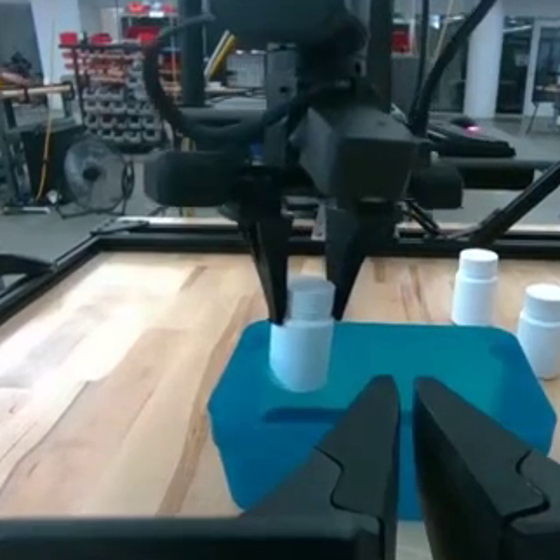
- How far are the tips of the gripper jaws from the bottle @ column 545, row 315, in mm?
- 373 mm
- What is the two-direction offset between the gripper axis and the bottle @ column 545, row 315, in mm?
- 142 mm to the right, 109 mm down
